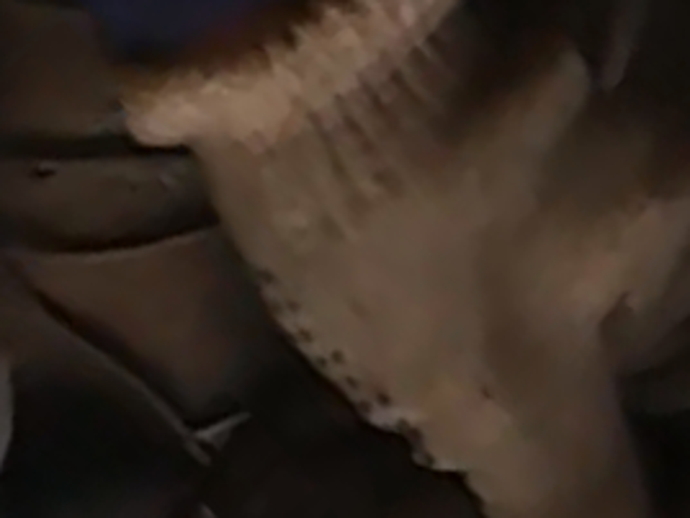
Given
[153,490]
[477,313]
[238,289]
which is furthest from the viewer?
[238,289]

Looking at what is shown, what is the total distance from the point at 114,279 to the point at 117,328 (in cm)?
3.6

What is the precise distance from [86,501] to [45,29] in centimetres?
34.0

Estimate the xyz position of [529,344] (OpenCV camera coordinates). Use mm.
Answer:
(30, 14, 294)

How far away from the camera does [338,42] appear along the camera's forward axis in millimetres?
293

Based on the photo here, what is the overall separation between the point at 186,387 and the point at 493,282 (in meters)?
0.937

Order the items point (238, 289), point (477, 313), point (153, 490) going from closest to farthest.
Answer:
1. point (477, 313)
2. point (153, 490)
3. point (238, 289)

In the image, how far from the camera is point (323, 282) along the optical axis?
0.299 metres

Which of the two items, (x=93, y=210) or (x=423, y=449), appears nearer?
(x=423, y=449)

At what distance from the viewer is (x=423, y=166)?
29.6cm

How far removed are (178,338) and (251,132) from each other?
3.069 feet

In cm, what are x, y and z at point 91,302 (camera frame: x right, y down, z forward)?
(-17.3, 3.0, 123.4)

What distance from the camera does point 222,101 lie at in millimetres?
302

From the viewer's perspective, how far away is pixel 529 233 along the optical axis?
29.5 cm

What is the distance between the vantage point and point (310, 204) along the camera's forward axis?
0.981ft

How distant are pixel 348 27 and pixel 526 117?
0.033 m

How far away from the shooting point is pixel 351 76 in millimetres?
296

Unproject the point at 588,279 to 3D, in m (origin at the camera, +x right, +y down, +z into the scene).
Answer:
(0.040, 0.003, 0.298)

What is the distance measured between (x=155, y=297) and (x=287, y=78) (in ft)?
3.136

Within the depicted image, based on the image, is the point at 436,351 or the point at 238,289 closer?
the point at 436,351

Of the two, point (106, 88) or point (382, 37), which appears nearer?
point (382, 37)

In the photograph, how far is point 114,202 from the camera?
4.235 feet

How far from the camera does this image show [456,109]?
30.0 cm
